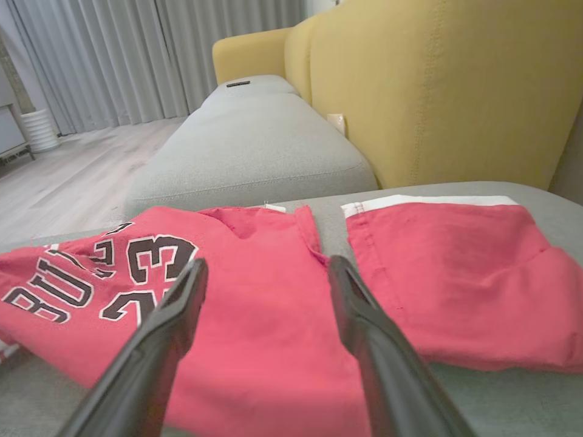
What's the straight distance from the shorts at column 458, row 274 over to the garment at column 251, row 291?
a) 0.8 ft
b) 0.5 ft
b

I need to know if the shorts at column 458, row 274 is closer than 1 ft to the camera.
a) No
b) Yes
b

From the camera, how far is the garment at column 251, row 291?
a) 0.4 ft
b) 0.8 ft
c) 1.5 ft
b

